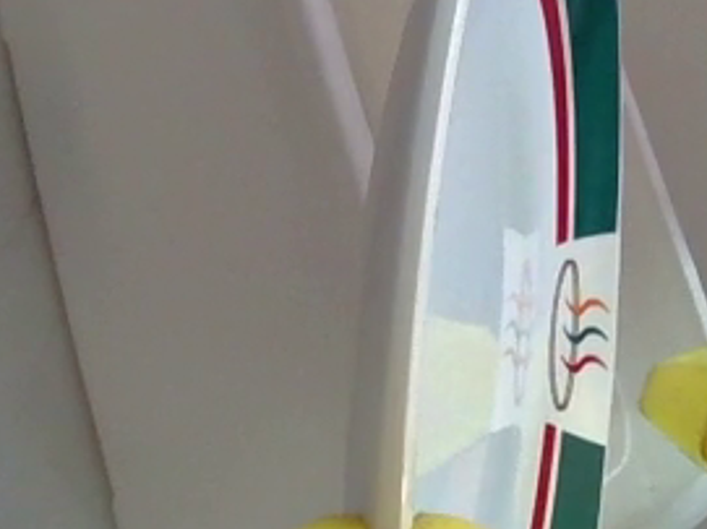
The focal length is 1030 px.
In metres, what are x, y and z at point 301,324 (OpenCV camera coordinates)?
(-0.016, 0.018, 0.320)

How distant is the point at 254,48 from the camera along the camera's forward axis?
0.324 m

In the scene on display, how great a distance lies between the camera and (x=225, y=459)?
353 mm

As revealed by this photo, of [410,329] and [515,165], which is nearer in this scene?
[410,329]

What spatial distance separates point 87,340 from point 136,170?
75mm

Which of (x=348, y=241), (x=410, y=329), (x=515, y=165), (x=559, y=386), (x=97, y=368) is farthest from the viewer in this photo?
(x=97, y=368)

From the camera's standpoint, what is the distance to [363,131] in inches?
11.84

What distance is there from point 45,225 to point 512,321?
0.286m

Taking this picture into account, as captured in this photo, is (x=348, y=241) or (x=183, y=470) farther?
(x=183, y=470)

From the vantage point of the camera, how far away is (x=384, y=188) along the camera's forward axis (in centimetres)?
9.3

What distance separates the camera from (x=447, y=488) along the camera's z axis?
0.159 metres

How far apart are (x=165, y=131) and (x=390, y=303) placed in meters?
0.283

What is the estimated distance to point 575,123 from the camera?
205 mm

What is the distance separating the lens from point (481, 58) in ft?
0.533

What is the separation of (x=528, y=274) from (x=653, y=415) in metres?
0.115

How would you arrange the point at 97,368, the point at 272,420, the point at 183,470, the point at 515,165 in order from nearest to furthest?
the point at 515,165, the point at 272,420, the point at 183,470, the point at 97,368

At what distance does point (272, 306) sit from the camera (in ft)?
1.075

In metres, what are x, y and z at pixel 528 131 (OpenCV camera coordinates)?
(0.032, -0.024, 0.186)

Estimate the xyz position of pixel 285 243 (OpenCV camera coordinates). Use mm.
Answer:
(-21, -7, 321)

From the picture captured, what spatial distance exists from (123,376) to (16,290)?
0.058 m

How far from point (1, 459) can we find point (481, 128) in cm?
27.6

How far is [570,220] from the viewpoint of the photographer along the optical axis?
8.31 inches
